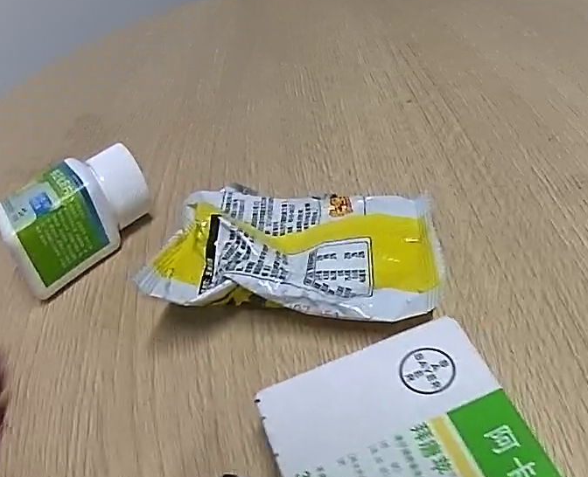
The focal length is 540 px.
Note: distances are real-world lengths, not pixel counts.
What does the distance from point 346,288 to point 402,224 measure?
39 millimetres

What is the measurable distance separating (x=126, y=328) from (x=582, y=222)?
7.25 inches

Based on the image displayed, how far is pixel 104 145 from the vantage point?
1.085ft

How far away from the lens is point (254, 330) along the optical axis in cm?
18.4

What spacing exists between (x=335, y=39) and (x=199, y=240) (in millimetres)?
266

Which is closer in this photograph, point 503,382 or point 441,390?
point 441,390

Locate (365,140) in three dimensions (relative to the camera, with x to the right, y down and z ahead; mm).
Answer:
(34, -50, 268)

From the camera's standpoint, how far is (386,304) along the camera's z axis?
165 millimetres

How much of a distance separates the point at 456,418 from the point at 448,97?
222 millimetres

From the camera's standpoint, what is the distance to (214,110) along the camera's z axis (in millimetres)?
332

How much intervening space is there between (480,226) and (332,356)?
0.08 meters

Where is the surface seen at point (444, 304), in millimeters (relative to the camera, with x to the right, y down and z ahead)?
(50, 22, 175)

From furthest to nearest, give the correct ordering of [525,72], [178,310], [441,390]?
[525,72]
[178,310]
[441,390]

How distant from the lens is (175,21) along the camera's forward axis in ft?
1.79

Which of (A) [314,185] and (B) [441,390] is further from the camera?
(A) [314,185]

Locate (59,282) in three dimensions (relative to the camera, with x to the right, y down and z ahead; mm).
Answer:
(-103, 14, 220)

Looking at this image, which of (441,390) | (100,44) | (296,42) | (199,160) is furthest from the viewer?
(100,44)

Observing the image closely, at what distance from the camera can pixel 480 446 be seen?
0.11m

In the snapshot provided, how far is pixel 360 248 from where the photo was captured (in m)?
0.19

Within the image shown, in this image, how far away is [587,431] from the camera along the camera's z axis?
5.05 inches

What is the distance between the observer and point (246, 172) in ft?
0.87

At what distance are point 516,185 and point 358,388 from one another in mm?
135
